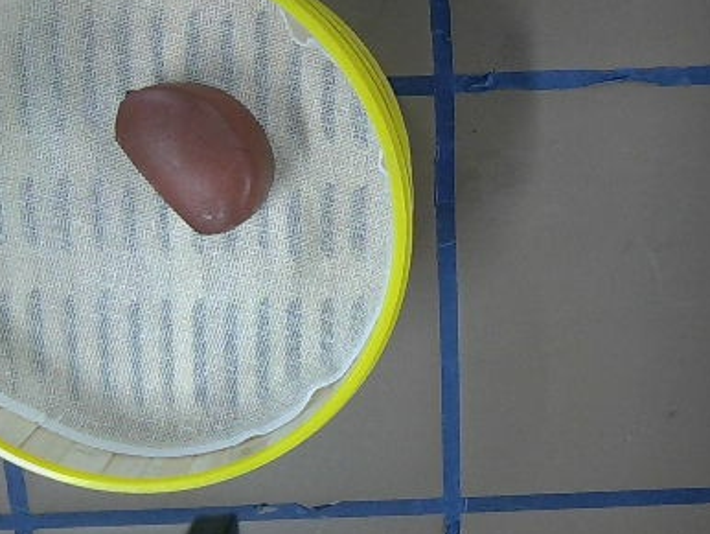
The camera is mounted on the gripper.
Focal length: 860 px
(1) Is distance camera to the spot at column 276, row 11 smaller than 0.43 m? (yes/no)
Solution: yes
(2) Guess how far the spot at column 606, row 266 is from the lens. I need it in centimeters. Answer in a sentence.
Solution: The estimated depth of the spot at column 606, row 266 from the camera is 44.7 cm.
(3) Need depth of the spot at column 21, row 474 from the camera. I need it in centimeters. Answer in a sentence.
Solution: The camera sees the spot at column 21, row 474 at a depth of 50.2 cm.
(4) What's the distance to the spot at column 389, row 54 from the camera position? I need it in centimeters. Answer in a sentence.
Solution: In this image, the depth of the spot at column 389, row 54 is roughly 42.5 cm.
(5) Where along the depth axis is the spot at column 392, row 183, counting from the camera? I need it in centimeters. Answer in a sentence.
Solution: From the lens, the spot at column 392, row 183 is about 32.9 cm away.
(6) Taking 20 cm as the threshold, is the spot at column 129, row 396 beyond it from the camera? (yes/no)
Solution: yes
